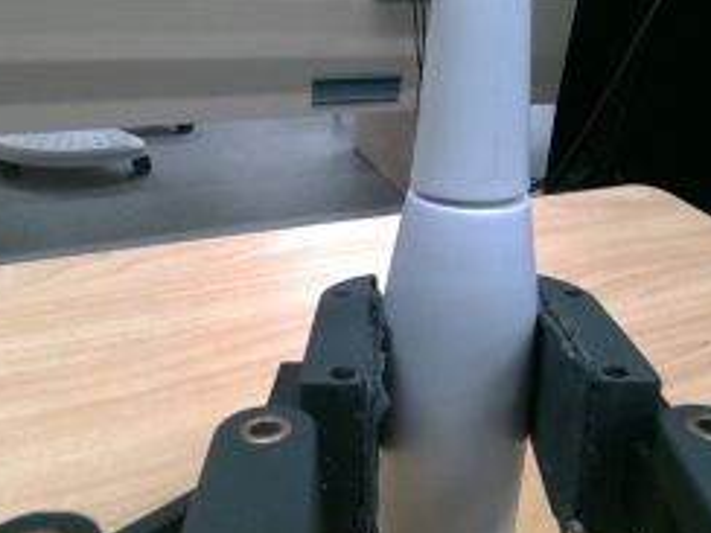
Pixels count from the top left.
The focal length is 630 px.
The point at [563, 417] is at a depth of 81mm.
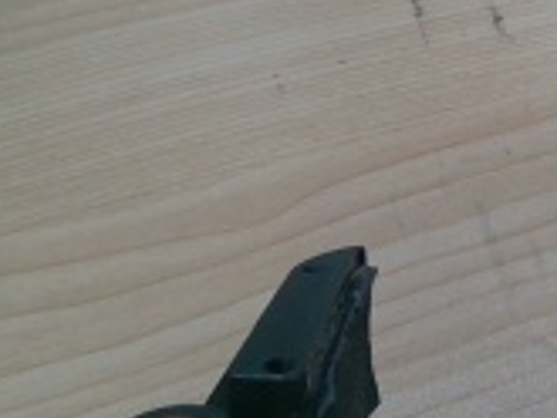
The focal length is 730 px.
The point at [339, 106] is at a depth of 198mm.
